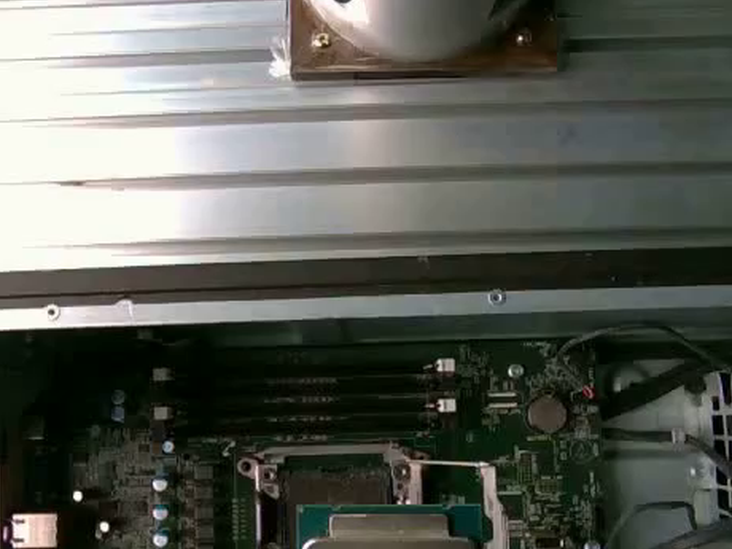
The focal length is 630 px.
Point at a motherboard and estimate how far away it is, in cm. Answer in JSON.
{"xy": [202, 455], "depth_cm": 33.9}
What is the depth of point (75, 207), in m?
0.37
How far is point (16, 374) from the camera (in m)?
0.28
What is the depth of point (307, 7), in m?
0.37
